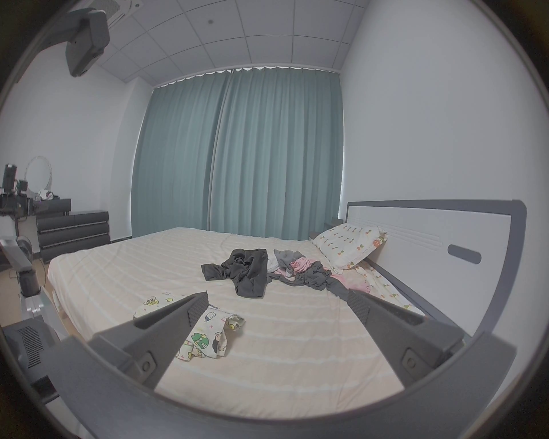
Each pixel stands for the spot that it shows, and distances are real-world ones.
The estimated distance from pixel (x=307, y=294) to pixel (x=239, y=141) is 1880 millimetres.
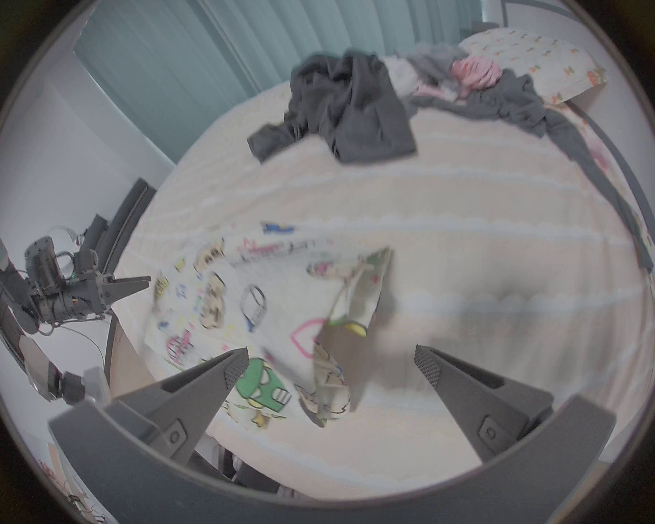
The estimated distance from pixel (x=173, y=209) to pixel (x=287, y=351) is 614 millimetres.
